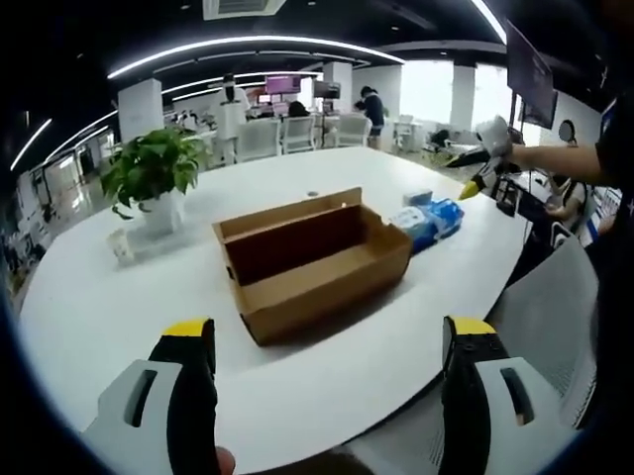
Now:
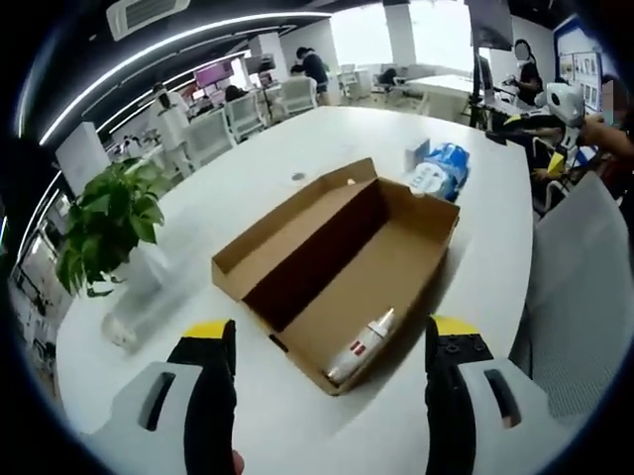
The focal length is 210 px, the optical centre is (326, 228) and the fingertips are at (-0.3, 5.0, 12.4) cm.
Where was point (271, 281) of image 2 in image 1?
[246, 245]
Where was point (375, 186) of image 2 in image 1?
[356, 210]
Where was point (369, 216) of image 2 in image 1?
[345, 231]
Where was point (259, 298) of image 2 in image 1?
[235, 253]
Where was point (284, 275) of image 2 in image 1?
[259, 244]
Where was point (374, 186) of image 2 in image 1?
[355, 210]
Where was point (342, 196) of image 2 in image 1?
[329, 210]
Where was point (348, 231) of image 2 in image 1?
[322, 235]
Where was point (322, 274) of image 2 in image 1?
[290, 260]
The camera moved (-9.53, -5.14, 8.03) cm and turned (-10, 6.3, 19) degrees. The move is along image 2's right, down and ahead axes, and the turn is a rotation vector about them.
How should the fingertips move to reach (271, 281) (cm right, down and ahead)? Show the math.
In image 1: (246, 245)
Lens distortion: small
With the camera's turn undone = (246, 245) rotated by (10, -6.3, -19) degrees = (224, 239)
Disparity in x = 224 − 271 = -47 px
Pixels from centre = 224 − 326 = -102 px
Depth = (focal length × move right − pixels from centre × move ahead) ÷ disparity = (210 × (-9.53) − (-102) × 8.03) ÷ (-47) = (-2001.3 − (-819.06)) ÷ (-47) = -1182.24 ÷ (-47) = 25.2 cm
Right of the camera ≈ -6.8 cm
Down from the camera ≈ 6.6 cm
From the fingertips = (right, down, depth) − fingertips = (-6.8, 6.6, 25.2) − (-0.3, 5.0, 12.4) = (-6.5, 1.6, 12.8) cm
Would the fingertips close on that exact spot? no
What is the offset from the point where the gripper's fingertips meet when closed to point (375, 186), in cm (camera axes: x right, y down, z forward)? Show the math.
In image 1: (356, 210)
Lens distortion: small
With the camera's turn undone = (356, 210) rotated by (10, -6.3, -19) degrees = (320, 168)
Disparity in x = 320 − 375 = -55 px
Pixels from centre = 320 − 326 = -6 px
Depth = (focal length × move right − pixels from centre × move ahead) ÷ disparity = (210 × (-9.53) − (-6) × 8.03) ÷ (-55) = (-2001.3 − (-48.18)) ÷ (-55) = -1953.12 ÷ (-55) = 35.5 cm
Right of the camera ≈ 8.7 cm
Down from the camera ≈ -7.3 cm
From the fingertips = (right, down, depth) − fingertips = (8.7, -7.3, 35.5) − (-0.3, 5.0, 12.4) = (9.0, -12.3, 23.1) cm
Would the fingertips close on that exact spot? no
